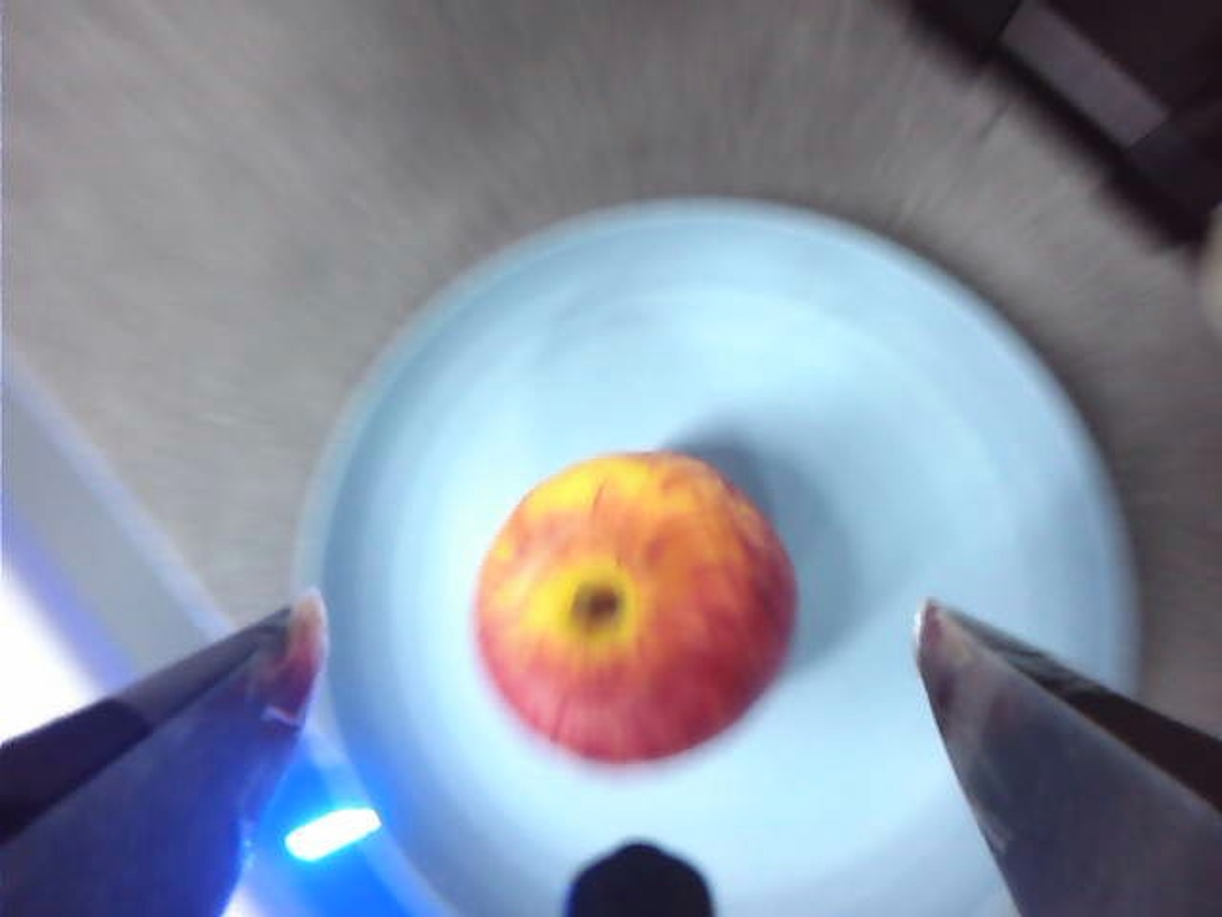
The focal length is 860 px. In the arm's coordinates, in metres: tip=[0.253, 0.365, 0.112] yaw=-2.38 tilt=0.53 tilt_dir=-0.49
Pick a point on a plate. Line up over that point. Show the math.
Plate: at (770, 342)
Where the gripper would land: (655, 611)
Gap right in the image ≈ 0.022 m
Gap up in the image ≈ 0.068 m
Image right, in the arm's axes = (cos(yaw), sin(yaw)) = (cos(-2.38), sin(-2.38)) = (-0.724, -0.690)
Image up, in the arm's axes = (-sin(yaw), cos(yaw)) = (0.690, -0.724)
Move = gap right × image right + gap up × image up = 0.022 × (-0.724, -0.690) + 0.068 × (0.690, -0.724) = (0.031, -0.064) m
Goal = tip + move = (0.253, 0.365) + (0.031, -0.064) = (0.284, 0.301) m
Length of the move = √(0.031² + (-0.064)²) = 0.071 m
Lined up before the move (within 0.02 m)? 0.071 ≥ 0.02, so no
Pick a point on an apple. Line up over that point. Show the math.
Apple: at (638, 593)
Where the gripper would land: (655, 611)
Gap right in the image ≈ -0.004 m
Gap up in the image ≈ 0.003 m
Image right, in the arm's axes = (cos(yaw), sin(yaw)) = (cos(-2.38), sin(-2.38)) = (-0.724, -0.690)
Image up, in the arm's axes = (-sin(yaw), cos(yaw)) = (0.690, -0.724)
Move = gap right × image right + gap up × image up = -0.004 × (-0.724, -0.690) + 0.003 × (0.690, -0.724) = (0.005, 0.001) m
Goal = tip + move = (0.253, 0.365) + (0.005, 0.001) = (0.258, 0.366) m
Length of the move = √(0.005² + 0.001²) = 0.005 m
Lined up before the move (within 0.02 m)? 0.005 < 0.02, so yes
